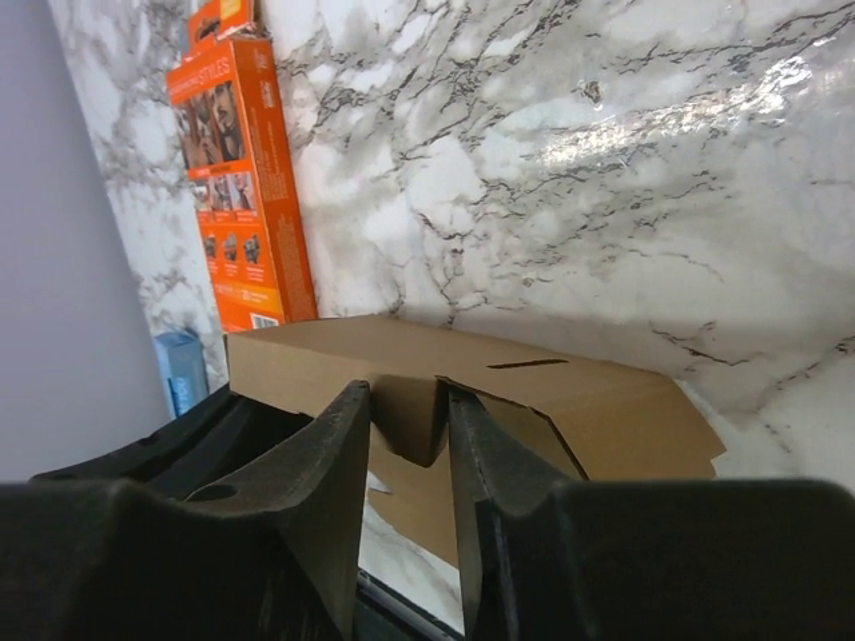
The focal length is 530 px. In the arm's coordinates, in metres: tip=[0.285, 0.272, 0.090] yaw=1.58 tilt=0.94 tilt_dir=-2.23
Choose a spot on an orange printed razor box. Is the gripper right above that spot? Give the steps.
Orange printed razor box: pixel (223, 90)
Spot straight below the gripper: (412, 391)
Offset right in the picture ≈ -0.198 m
Offset up in the picture ≈ 0.094 m
Picture right, in the arm's axes = (cos(yaw), sin(yaw)) = (cos(1.58), sin(1.58)) = (-0.009, 1.000)
Picture up, in the arm's axes = (-sin(yaw), cos(yaw)) = (-1.000, -0.009)
Move = offset right × picture right + offset up × picture up = -0.198 × (-0.009, 1.000) + 0.094 × (-1.000, -0.009) = (-0.092, -0.199) m
Target = tip + move = (0.285, 0.272) + (-0.092, -0.199) = (0.193, 0.073) m
Distance to move = √((-0.092)² + (-0.199)²) = 0.219 m
Lined up (within 0.02 m)? 0.219 ≥ 0.02, so no
